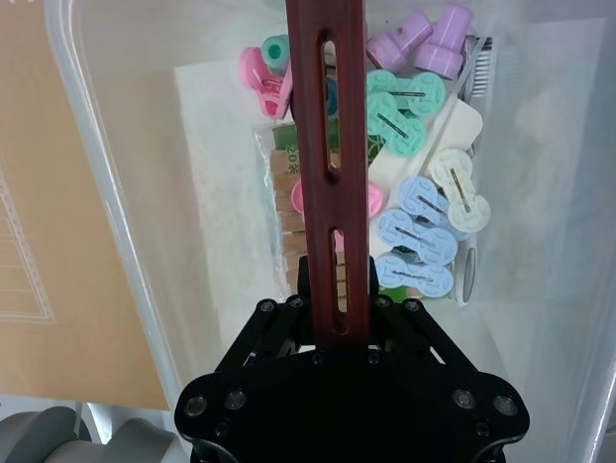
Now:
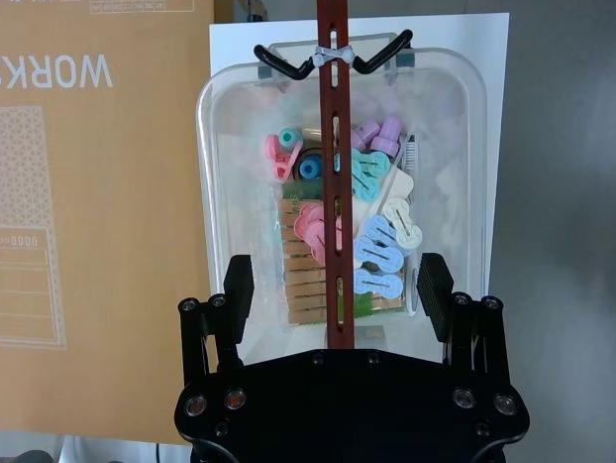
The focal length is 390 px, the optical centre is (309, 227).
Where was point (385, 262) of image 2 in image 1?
[429, 250]
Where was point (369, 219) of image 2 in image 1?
[407, 183]
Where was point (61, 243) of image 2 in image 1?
[23, 210]
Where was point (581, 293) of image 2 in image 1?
out of view
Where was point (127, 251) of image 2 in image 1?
[101, 218]
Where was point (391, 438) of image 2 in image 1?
on the gripper
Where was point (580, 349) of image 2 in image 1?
out of view
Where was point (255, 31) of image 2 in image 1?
out of view
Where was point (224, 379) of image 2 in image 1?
on the gripper
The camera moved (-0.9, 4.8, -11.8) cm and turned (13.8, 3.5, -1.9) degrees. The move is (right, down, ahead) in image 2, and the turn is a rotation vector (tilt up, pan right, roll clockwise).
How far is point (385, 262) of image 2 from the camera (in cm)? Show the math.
In image 1: (429, 250)
Lens distortion: small
With the camera's turn undone = (429, 250) rotated by (-13.8, -3.5, 1.9) degrees = (406, 350)
Shift in y = 350 - 262 = 88 px
Pixels from centre = 350 - 227 = 123 px
Depth = (focal length · move down - pixels from centre · move ahead) / shift = (390 · 4.8 - 123 · (-11.8)) / 88 = (1872 - (-1451.4)) / 88 = 3323.4 / 88 = 37.8 cm
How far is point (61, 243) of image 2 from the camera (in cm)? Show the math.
In image 1: (23, 210)
Lens distortion: small
With the camera's turn undone = (23, 210) rotated by (-13.8, -3.5, 1.9) degrees = (-21, 296)
Shift in x = -21 - 61 = -82 px
Pixels from centre = -21 - 309 = -330 px
Depth = (focal length · move right - pixels from centre · move ahead) / shift = (390 · (-0.9) - (-330) · (-11.8)) / (-82) = (-351 - 3894) / (-82) = -4245 / (-82) = 51.8 cm
